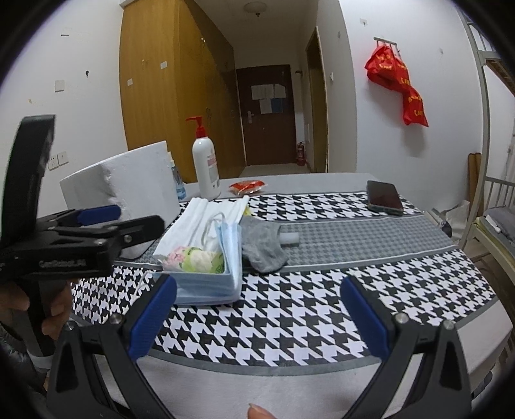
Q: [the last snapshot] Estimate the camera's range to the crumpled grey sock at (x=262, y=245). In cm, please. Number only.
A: 23.8
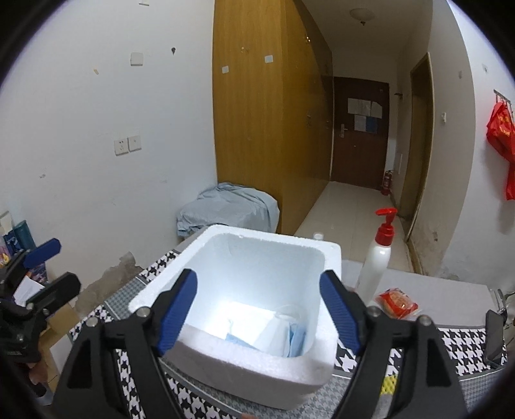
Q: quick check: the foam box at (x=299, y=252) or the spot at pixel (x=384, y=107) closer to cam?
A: foam box at (x=299, y=252)
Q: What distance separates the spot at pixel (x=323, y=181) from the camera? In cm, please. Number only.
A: 298.6
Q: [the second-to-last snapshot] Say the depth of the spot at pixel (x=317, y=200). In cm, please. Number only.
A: 39.1
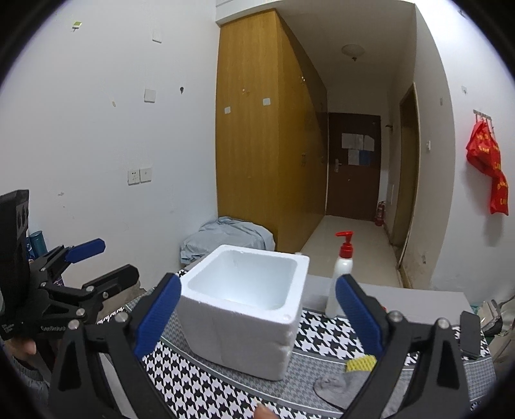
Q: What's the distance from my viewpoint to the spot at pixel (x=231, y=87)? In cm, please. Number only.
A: 137.6
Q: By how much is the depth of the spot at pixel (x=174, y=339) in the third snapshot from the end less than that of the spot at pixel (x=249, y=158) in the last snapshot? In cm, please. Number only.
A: 133.7
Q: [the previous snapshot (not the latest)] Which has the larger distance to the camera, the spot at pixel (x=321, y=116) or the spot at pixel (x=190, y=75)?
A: spot at pixel (x=321, y=116)
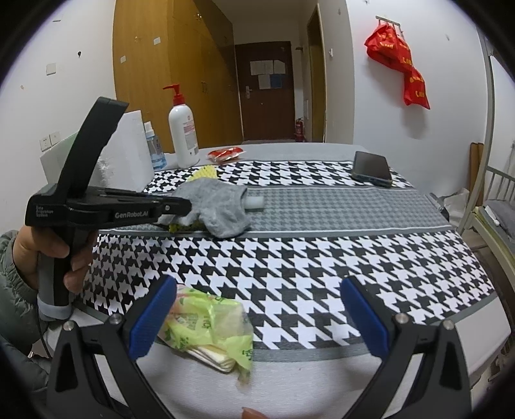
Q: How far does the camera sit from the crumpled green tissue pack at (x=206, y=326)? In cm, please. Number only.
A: 10.0
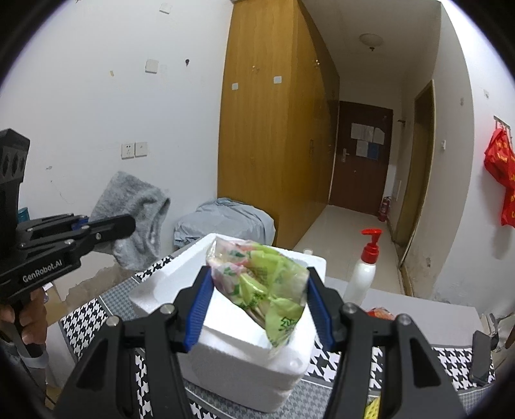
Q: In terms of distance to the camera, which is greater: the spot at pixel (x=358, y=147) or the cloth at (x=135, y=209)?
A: spot at pixel (x=358, y=147)
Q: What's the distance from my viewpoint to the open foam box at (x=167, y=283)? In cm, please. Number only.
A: 19.3
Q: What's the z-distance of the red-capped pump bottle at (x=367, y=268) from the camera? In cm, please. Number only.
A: 26.1
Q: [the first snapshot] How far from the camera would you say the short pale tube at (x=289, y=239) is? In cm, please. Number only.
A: 26.6
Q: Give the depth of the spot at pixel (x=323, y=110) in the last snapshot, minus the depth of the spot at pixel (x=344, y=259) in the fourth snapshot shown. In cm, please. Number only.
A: 183.7
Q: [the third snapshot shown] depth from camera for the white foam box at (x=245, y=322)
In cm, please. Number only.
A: 21.2
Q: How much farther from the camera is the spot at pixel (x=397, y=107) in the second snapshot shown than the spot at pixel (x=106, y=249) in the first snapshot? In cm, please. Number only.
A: 226.1
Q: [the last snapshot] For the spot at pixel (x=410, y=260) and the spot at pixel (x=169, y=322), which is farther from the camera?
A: spot at pixel (x=410, y=260)
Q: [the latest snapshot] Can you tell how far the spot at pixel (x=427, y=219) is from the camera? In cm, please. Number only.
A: 124.7
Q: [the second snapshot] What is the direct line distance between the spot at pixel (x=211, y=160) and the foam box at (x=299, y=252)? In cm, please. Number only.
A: 142.5
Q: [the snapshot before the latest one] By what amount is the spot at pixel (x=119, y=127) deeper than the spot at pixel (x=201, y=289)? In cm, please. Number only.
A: 9.0
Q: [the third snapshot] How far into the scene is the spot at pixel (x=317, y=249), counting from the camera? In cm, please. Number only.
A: 235.8
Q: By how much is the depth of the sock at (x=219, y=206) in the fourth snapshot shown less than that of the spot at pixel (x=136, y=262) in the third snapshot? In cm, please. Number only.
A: 85.7
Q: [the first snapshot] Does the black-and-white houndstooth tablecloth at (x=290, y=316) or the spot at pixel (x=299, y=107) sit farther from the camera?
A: spot at pixel (x=299, y=107)
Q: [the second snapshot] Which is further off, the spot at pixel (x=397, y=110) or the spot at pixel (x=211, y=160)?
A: spot at pixel (x=397, y=110)
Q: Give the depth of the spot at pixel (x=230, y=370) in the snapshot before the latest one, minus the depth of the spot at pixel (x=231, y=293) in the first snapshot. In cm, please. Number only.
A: -7.8
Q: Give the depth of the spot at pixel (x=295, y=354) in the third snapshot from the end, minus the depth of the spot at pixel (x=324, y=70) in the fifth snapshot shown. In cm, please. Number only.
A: -148.1
